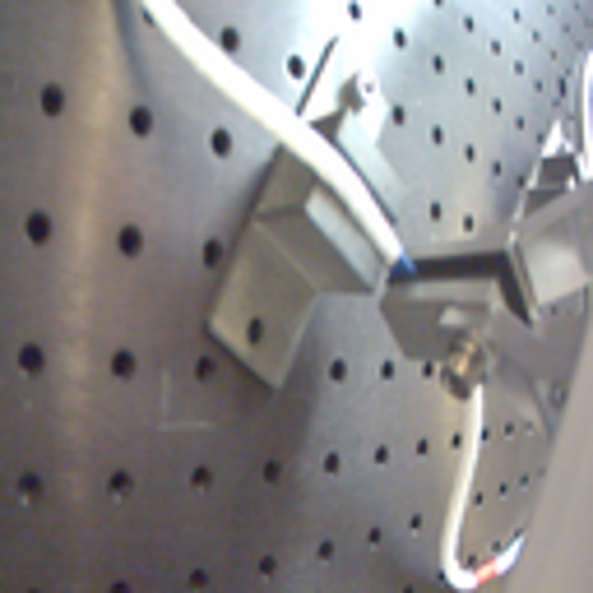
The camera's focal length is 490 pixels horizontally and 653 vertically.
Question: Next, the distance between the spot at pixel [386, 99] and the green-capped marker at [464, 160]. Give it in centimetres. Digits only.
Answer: not visible

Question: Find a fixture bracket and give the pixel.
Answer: [275, 284]

